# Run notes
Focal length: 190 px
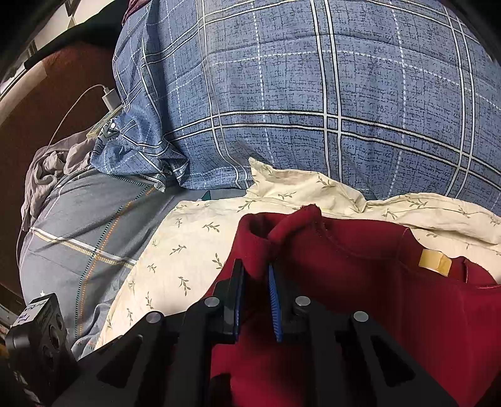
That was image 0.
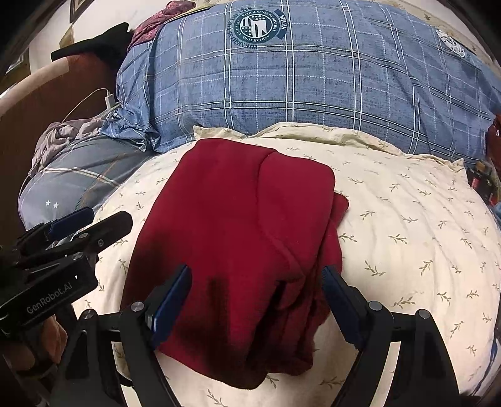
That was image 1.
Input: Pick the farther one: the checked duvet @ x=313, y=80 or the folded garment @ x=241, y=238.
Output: Of the two, the checked duvet @ x=313, y=80 and the folded garment @ x=241, y=238, the farther is the checked duvet.
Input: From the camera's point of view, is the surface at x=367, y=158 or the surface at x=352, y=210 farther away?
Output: Given the surface at x=352, y=210 and the surface at x=367, y=158, the farther one from the lens is the surface at x=367, y=158.
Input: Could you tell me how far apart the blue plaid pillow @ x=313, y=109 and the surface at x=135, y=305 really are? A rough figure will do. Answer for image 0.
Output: The vector from the blue plaid pillow @ x=313, y=109 to the surface at x=135, y=305 has a length of 31 centimeters.
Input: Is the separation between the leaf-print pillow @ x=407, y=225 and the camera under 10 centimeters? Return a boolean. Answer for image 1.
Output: false
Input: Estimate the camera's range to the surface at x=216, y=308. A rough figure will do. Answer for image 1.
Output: The range from the camera to the surface at x=216, y=308 is 12 centimeters.
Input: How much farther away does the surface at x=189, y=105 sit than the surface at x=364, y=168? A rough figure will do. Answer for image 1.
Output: The surface at x=189, y=105 sits deeper in the scene than the surface at x=364, y=168, by 14 centimeters.
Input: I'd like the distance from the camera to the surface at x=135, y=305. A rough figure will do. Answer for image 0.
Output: Looking through the camera, the surface at x=135, y=305 is about 20 centimeters away.
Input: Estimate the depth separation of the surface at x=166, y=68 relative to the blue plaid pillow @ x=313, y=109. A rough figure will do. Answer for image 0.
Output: The surface at x=166, y=68 is more remote from the camera than the blue plaid pillow @ x=313, y=109 by 7 centimeters.
